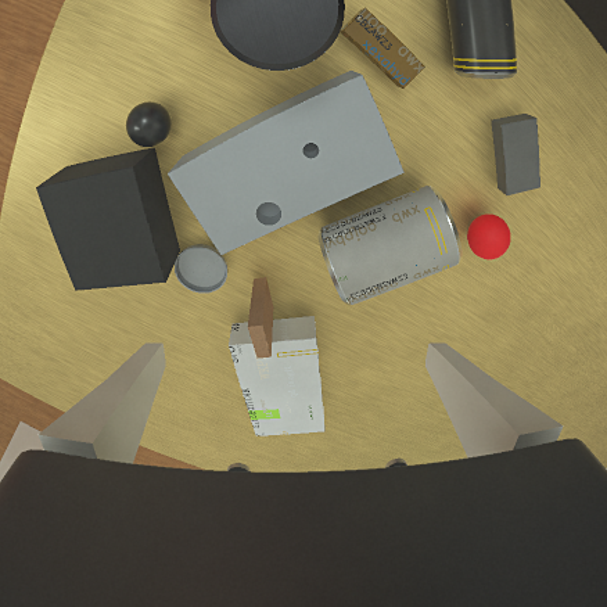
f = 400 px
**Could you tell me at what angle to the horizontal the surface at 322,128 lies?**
0°

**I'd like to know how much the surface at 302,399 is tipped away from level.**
0°

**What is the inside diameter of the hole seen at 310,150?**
1.2 cm

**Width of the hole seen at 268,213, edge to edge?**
2.0 cm

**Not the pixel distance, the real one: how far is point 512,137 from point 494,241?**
9.6 cm

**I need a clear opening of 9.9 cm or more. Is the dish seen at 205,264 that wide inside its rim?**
No

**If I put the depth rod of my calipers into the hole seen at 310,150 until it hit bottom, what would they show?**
1.8 cm

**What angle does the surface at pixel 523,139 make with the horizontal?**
0°

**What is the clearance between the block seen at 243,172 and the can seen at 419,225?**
2.5 cm

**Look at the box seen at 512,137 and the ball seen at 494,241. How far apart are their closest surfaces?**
2.2 cm

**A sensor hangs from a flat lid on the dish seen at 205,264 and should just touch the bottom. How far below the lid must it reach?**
0.8 cm

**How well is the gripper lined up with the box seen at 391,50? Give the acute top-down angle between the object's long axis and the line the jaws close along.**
40°

